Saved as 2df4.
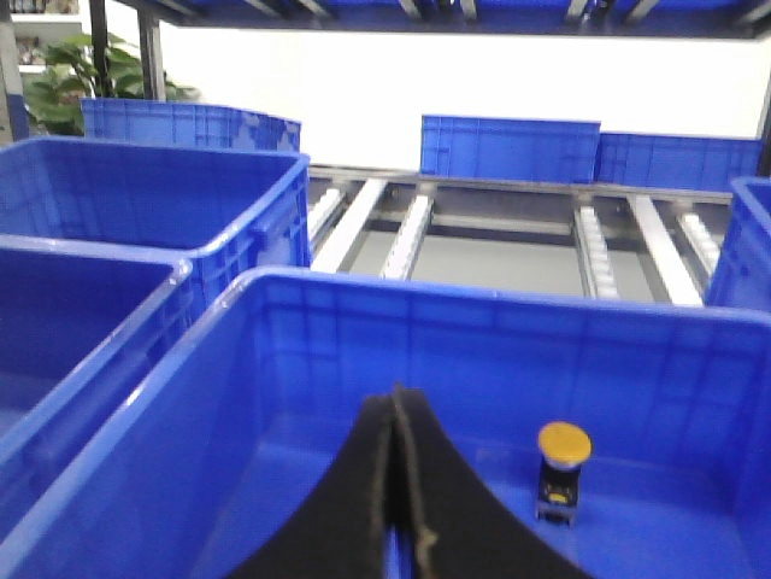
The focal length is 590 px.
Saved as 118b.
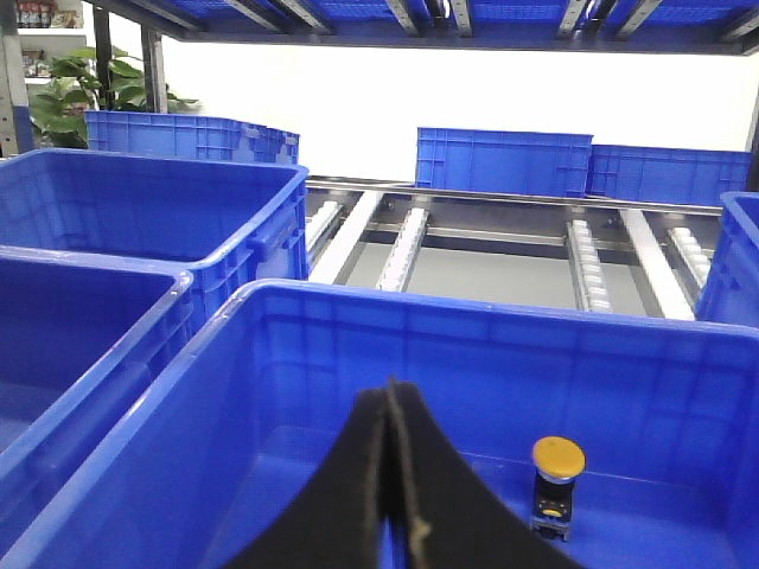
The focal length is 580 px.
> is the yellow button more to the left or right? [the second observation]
right
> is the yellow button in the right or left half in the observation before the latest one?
right
